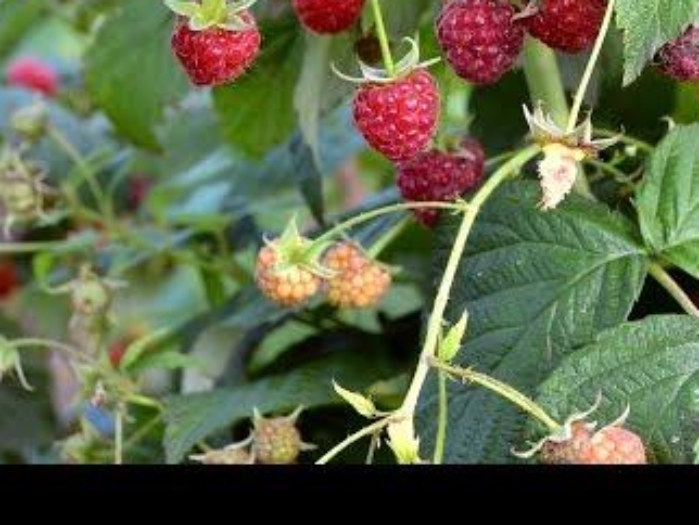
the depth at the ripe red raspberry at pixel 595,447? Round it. I'd say 54cm.
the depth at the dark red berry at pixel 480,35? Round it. I'd say 61cm.
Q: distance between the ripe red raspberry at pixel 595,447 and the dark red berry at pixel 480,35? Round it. Around 11cm, point to point.
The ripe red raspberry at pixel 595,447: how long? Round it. 2cm or so.
